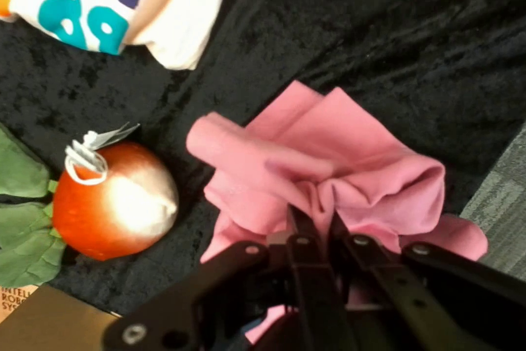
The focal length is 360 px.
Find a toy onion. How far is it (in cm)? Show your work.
Pixel: (115, 206)
Endpoints: (59, 234), (169, 173)
Apparent size = √((169 - 59)² + (234 - 173)²) = 126 px
True size ≈ 7.6 cm
Depth = focal length × true size / apparent size = 360 × 7.6 / 126 = 21.7 cm
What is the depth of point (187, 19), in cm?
21.2
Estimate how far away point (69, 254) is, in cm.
31.6
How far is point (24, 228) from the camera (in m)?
0.29
